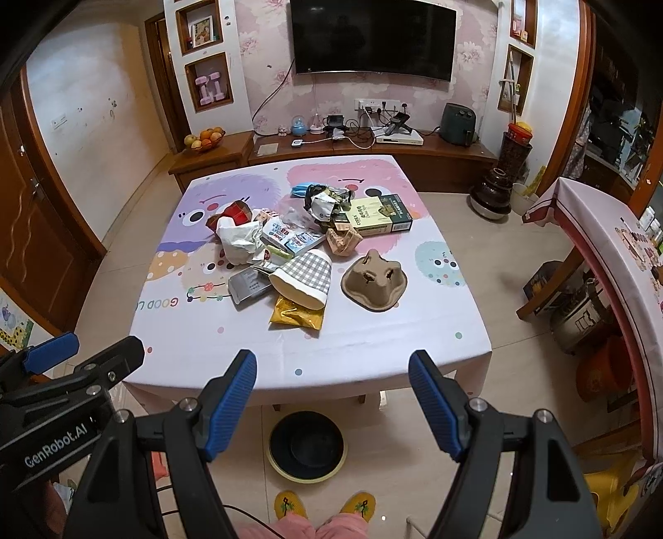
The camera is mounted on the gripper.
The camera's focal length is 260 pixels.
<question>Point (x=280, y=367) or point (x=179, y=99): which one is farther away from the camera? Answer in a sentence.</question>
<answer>From the camera's viewpoint, the farther of point (x=280, y=367) and point (x=179, y=99) is point (x=179, y=99).</answer>
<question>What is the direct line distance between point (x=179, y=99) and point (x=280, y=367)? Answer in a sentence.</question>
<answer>The segment joining point (x=179, y=99) and point (x=280, y=367) has a length of 136.3 inches.</answer>
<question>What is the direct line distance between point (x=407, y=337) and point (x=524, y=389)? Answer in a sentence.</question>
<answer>Point (x=407, y=337) and point (x=524, y=389) are 38.6 inches apart.</answer>
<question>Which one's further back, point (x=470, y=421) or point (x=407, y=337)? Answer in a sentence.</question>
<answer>Depth comparison of point (x=470, y=421) and point (x=407, y=337): the farther is point (x=407, y=337).</answer>
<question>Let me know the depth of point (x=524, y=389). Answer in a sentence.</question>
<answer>The picture puts point (x=524, y=389) at a depth of 33.1 inches.</answer>
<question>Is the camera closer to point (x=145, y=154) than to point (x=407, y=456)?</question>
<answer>no</answer>
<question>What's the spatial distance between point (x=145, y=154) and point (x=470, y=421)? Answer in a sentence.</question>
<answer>Point (x=145, y=154) and point (x=470, y=421) are 126.6 inches apart.</answer>
